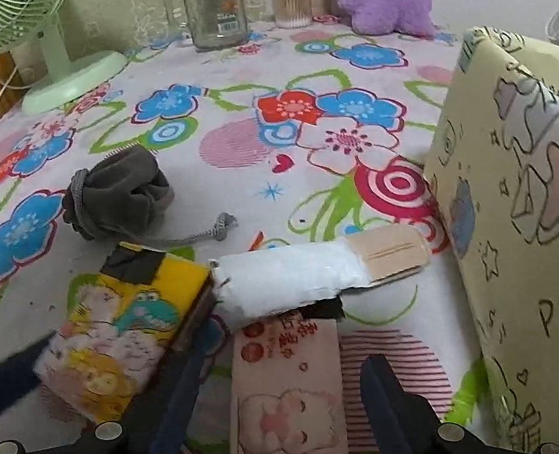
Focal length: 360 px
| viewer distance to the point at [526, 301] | 8.9 cm |
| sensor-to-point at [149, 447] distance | 6.7 cm |
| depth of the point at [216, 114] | 29.1 cm |
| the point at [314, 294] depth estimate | 13.6 cm |
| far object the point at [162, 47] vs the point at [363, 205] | The point at [162, 47] |
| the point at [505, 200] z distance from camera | 9.9 cm |
